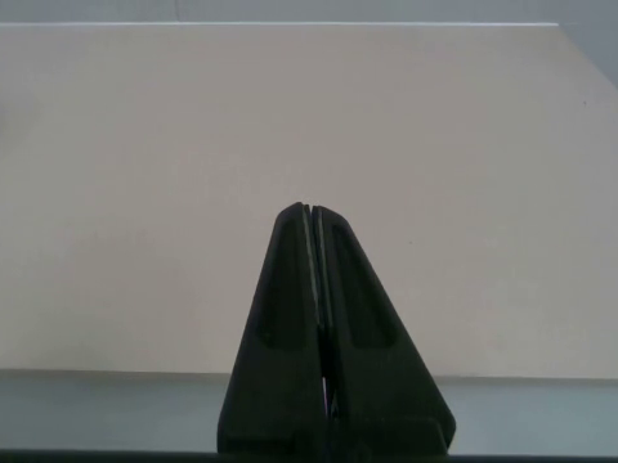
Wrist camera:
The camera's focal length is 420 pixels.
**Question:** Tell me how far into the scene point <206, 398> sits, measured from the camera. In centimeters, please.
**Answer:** Roughly 35.4 cm.

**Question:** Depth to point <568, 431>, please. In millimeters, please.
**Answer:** Somewhere near 396 mm.

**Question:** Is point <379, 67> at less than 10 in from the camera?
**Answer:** No.

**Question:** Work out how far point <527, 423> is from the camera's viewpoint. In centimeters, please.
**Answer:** Looks like 37.5 cm.

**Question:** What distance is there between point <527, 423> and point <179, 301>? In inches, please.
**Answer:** Looks like 12.6 in.

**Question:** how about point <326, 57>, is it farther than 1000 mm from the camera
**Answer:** No.

